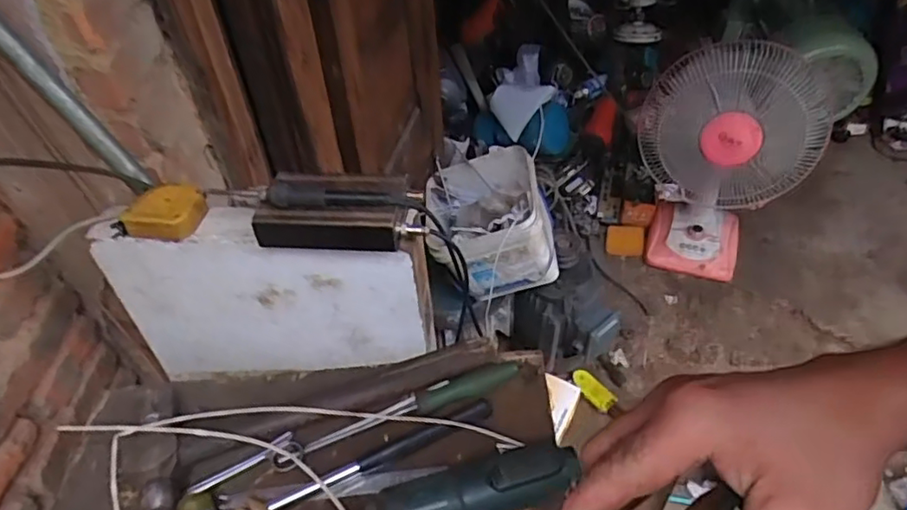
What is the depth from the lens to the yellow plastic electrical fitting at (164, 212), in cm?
65.9
